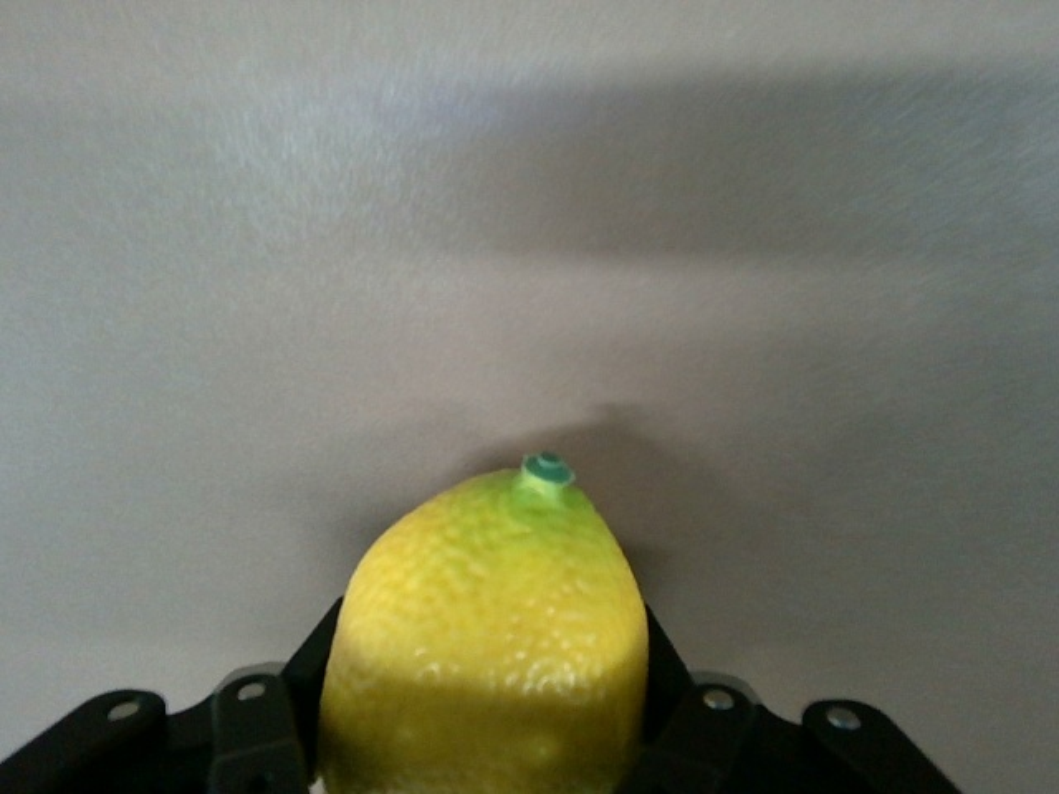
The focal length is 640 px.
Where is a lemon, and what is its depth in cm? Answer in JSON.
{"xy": [487, 665], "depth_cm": 10.3}
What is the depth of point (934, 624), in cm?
15.2
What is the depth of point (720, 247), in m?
0.129
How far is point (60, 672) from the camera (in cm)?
19.2
